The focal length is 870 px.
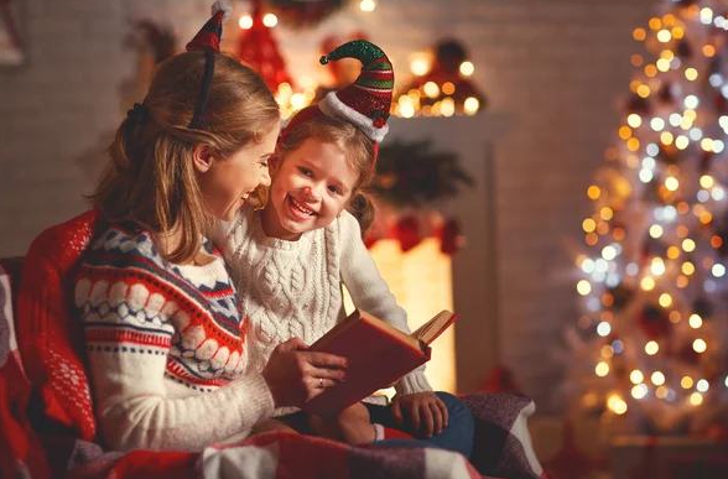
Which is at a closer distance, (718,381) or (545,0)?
(718,381)

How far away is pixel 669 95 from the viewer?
3.30 meters

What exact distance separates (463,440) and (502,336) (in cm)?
261

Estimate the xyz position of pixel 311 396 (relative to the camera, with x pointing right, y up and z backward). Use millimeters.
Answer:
(-80, -241, -1324)

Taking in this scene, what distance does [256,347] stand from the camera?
1.60 meters

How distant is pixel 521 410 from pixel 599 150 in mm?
2799

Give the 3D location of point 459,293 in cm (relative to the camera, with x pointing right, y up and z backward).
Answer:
(43, -25, -390)

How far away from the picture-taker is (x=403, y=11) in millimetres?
3950

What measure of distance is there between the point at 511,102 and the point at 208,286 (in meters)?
2.93

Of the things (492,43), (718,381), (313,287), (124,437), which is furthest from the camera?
(492,43)

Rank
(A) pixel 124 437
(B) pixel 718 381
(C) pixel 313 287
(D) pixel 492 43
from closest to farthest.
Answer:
(A) pixel 124 437, (C) pixel 313 287, (B) pixel 718 381, (D) pixel 492 43

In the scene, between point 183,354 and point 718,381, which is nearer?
point 183,354

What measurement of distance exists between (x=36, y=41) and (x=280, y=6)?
1.06 m

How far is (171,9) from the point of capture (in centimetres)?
378

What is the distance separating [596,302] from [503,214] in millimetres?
752

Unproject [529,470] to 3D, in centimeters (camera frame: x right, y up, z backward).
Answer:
(29, -41, -153)

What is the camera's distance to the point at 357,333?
1.26 m

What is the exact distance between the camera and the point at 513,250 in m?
4.09

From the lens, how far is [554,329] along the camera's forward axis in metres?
4.13

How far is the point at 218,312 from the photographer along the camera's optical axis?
1.38 metres

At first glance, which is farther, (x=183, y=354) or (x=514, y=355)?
(x=514, y=355)

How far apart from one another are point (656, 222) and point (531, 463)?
196 centimetres

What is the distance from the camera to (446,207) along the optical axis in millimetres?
3811
